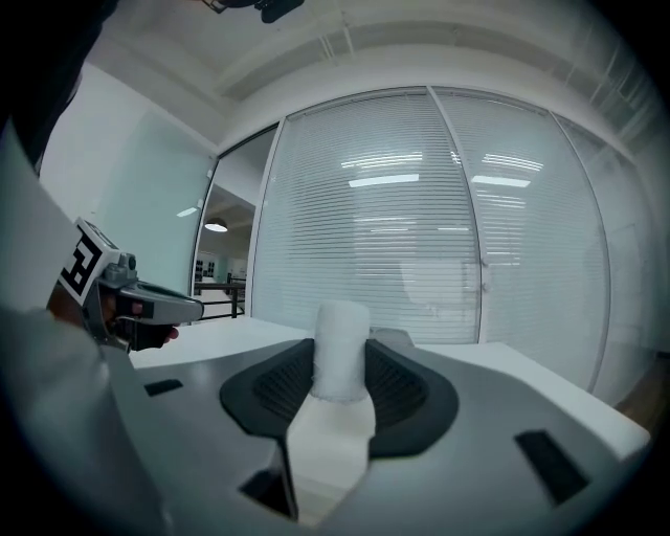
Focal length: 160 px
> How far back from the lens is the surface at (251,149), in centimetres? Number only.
119.1
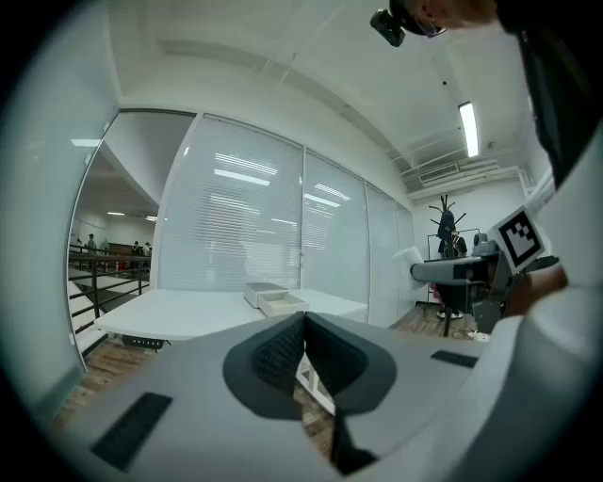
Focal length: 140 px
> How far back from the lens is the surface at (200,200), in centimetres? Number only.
83.4
